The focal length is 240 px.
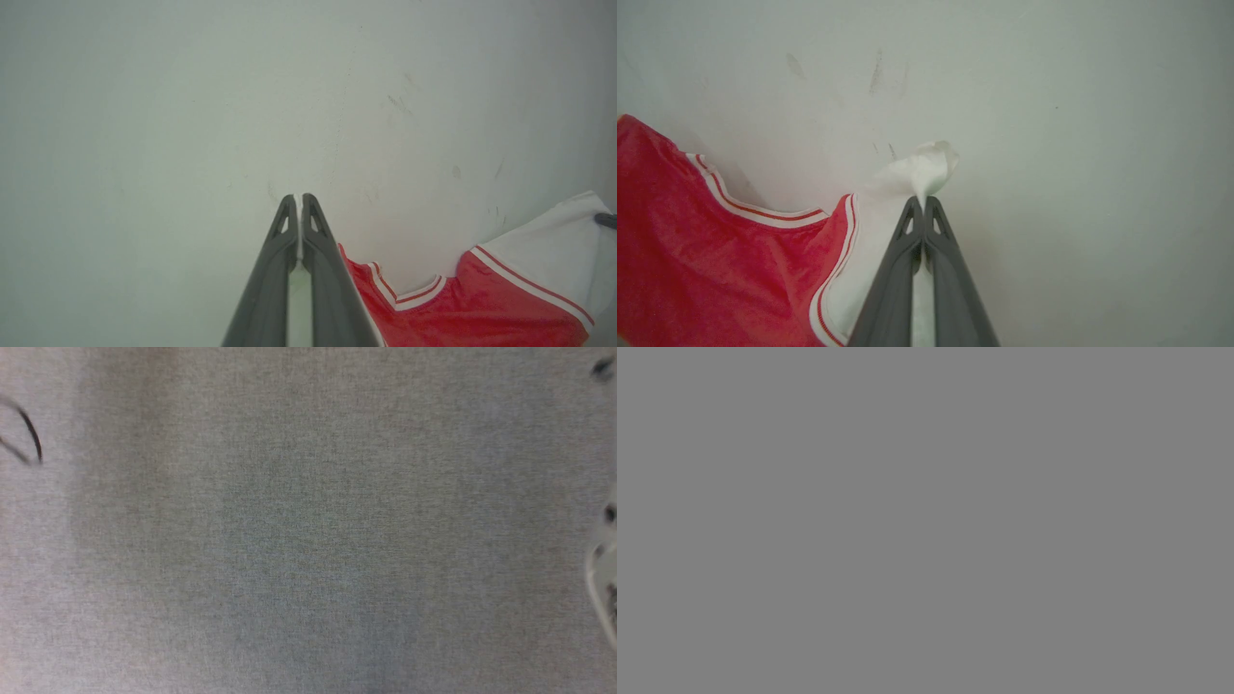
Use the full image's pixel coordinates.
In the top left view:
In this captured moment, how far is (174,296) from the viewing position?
23.1 centimetres

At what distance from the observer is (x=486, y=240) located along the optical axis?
0.956 ft

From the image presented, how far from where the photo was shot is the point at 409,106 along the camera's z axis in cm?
23.6

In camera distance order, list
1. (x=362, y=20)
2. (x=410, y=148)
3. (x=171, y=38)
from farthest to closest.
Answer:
(x=410, y=148), (x=362, y=20), (x=171, y=38)

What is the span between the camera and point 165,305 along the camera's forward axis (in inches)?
9.11

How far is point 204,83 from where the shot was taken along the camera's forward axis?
0.20 meters

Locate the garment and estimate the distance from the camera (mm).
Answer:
[463,308], 271 mm

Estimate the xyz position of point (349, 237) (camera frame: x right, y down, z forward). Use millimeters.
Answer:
(46, 76, 254)

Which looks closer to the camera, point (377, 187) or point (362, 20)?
point (362, 20)

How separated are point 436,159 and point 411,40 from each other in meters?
0.12

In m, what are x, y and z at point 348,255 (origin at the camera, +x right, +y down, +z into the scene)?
(0.045, 0.096, 0.258)

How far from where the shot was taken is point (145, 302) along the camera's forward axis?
227 millimetres

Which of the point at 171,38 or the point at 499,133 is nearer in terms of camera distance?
the point at 171,38

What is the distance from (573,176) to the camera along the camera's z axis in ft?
0.98

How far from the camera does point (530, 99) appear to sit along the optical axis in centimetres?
26.1

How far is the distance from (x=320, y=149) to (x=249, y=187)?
0.08 meters

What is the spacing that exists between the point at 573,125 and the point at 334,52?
0.32 metres

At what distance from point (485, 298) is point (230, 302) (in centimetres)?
28.7
